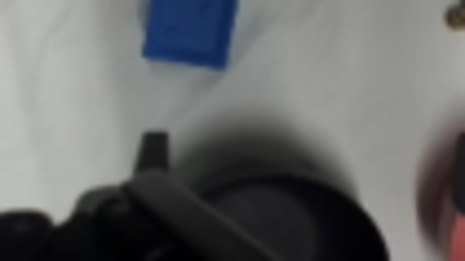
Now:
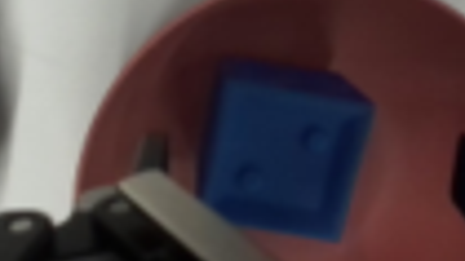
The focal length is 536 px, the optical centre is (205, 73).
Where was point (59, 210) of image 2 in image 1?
[395, 255]
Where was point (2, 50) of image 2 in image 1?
[344, 187]
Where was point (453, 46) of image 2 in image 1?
out of view
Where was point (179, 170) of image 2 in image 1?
[458, 219]
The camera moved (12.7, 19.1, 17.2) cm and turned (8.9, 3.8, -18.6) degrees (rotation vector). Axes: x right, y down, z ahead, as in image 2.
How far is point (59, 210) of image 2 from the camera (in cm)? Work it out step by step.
In image 1: (395, 255)
Lens distortion: small
With the camera's turn undone = (395, 255) rotated by (-8.9, -3.8, 18.6) degrees = (284, 398)
Disparity in x = 284 − 59 = 225 px
Pixels from centre = 284 − 205 = 79 px
Depth = (focal length × move right − pixels from centre × move ahead) ÷ disparity = (536 × 12.7 − 79 × 17.2) ÷ 225 = (6807.2 − 1358.8) ÷ 225 = 5448.4 ÷ 225 = 24.2 cm
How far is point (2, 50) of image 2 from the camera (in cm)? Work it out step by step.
In image 1: (344, 187)
Lens distortion: small
With the camera's turn undone = (344, 187) rotated by (-8.9, -3.8, 18.6) degrees = (255, 309)
Disparity in y = 309 − 50 = 259 px
Pixels from centre = 309 − 73 = 236 px
Depth = (focal length × move down − pixels from centre × move ahead) ÷ disparity = (536 × 19.1 − 236 × 17.2) ÷ 259 = (10237.6 − 4059.2) ÷ 259 = 6178.4 ÷ 259 = 23.9 cm
